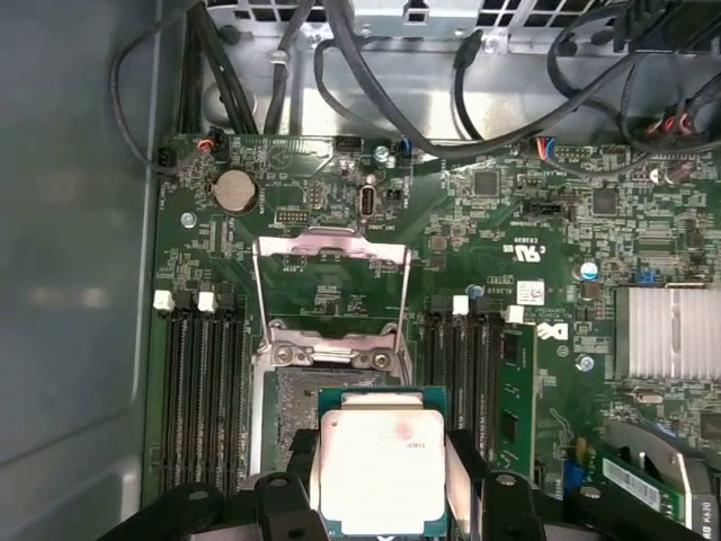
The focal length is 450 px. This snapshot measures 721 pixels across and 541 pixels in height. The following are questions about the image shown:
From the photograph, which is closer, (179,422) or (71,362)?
(71,362)

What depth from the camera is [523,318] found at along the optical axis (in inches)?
8.43

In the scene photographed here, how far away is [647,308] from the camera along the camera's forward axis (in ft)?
0.67

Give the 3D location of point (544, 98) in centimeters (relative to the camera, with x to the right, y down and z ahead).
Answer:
(9.9, -9.3, 23.4)

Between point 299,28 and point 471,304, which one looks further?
point 299,28

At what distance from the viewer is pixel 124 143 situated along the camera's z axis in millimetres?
195

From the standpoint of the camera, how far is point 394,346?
21.2 centimetres

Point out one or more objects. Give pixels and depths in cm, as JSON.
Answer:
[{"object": "cpu cover", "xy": [332, 242], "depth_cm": 21.4}, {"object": "finned heatsink", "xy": [666, 333], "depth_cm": 20.0}]

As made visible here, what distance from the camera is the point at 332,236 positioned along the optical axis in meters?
0.21

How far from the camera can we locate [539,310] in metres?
0.21

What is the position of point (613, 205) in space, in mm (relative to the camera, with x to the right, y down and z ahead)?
(125, -34, 216)

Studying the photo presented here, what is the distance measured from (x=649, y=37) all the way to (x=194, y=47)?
21.3cm

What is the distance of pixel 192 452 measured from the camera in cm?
21.2

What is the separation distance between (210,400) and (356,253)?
0.10 metres

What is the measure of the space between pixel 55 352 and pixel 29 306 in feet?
0.07

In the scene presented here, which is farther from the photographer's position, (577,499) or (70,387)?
(70,387)

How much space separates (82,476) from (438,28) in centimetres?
21.1

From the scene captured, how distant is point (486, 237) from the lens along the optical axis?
0.713 ft
